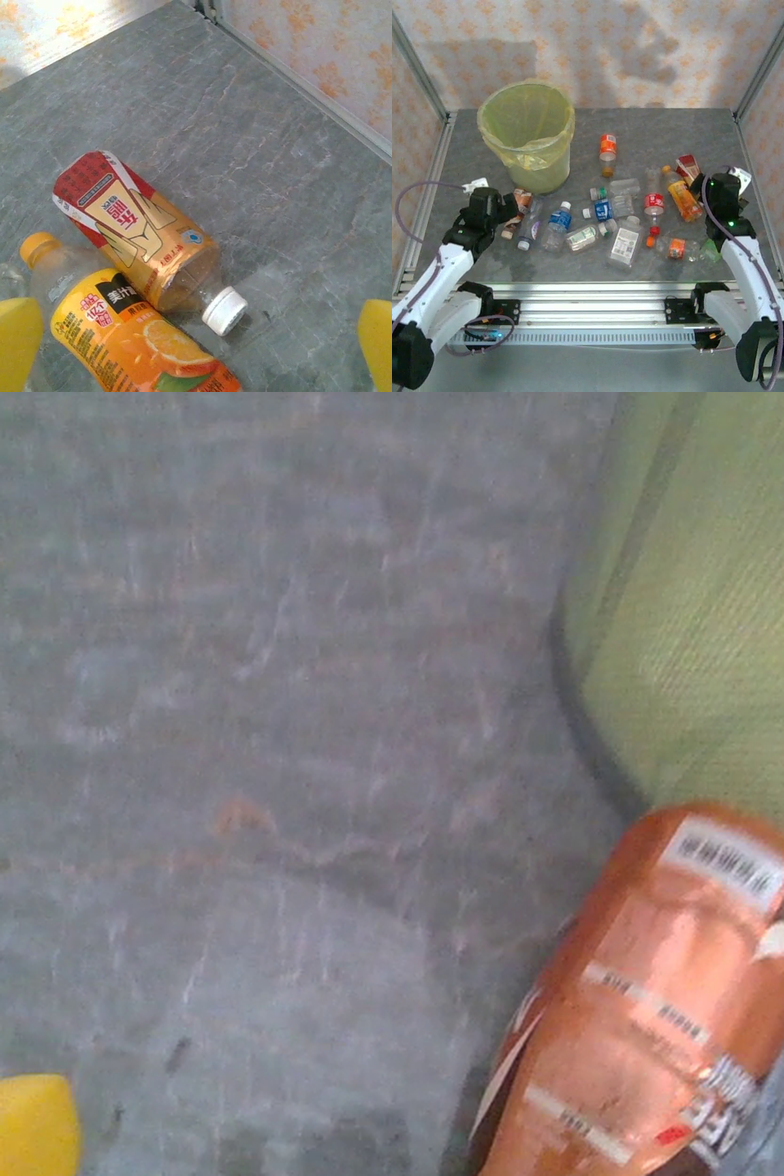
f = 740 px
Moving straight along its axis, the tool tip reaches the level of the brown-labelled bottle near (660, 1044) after 0.058m.
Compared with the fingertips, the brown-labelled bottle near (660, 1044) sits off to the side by 0.050m to the right.
